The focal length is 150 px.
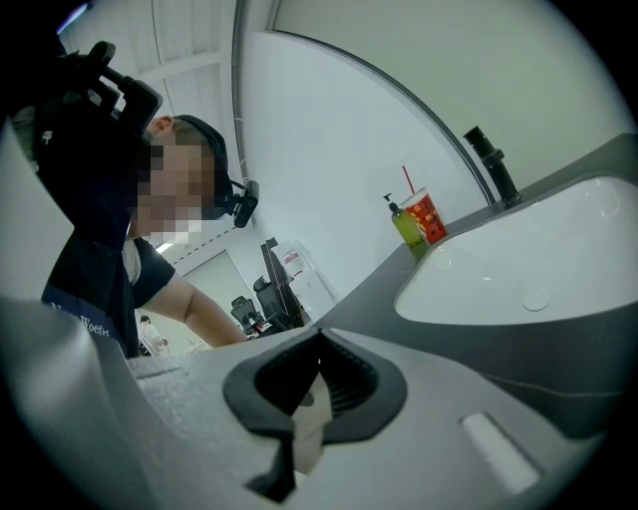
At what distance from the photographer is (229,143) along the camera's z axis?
4.820 ft

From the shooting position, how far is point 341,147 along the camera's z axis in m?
0.615

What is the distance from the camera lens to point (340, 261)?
1222 millimetres

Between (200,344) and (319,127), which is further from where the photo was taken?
(200,344)

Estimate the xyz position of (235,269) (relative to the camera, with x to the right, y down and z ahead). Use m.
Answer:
(-2.245, 0.422, 3.736)

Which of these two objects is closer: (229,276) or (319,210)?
(319,210)

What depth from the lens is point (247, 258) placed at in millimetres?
3836

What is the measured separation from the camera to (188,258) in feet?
10.947

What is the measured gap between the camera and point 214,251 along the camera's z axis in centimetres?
360.6

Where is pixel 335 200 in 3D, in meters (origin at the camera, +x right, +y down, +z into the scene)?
(0.100, -0.322, 0.873)

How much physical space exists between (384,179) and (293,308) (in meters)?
2.424

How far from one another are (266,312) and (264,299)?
19.2 cm

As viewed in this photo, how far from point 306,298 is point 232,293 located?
294.0 centimetres

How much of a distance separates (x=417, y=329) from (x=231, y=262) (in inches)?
171.64

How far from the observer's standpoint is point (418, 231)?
1.392ft

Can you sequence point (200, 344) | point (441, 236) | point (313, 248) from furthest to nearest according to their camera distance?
point (200, 344)
point (313, 248)
point (441, 236)

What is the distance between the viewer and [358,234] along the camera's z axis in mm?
867

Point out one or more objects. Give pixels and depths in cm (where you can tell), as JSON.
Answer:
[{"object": "red cup", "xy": [424, 213], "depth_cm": 34.3}, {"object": "black faucet", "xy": [494, 165]}, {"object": "white sink basin", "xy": [528, 269]}, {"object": "soap bottle", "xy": [406, 223], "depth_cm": 42.9}]
